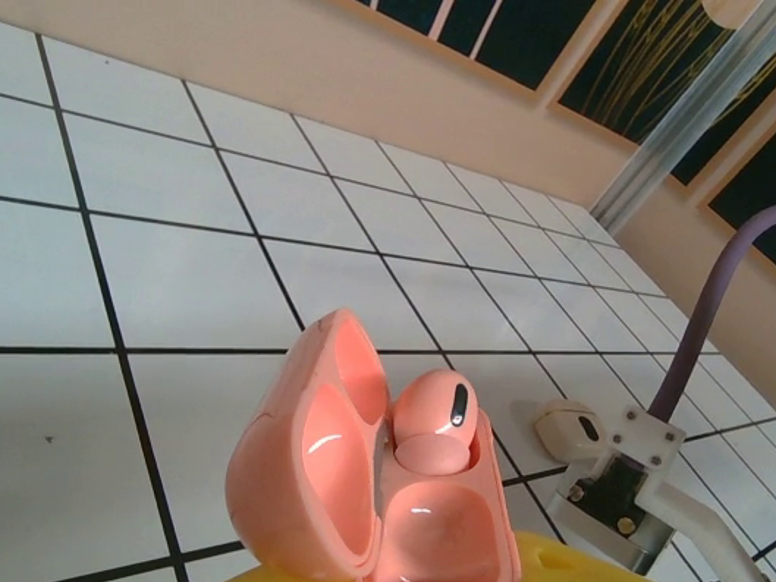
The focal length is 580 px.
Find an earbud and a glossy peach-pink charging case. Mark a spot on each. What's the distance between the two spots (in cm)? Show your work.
Earbud: pixel (436, 411), depth ≈ 9.7 cm
Glossy peach-pink charging case: pixel (432, 565), depth ≈ 7.7 cm
Gap across the image ≈ 1.9 cm
Depth gap = 9.7 − 7.7 = 2.0 cm
Total distance = √(gap across the image² + depth gap²) = √(1.9² + 2.0²) = 2.8 cm
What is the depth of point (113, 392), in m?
0.24
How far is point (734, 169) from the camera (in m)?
0.78
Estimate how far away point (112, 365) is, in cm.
24.7
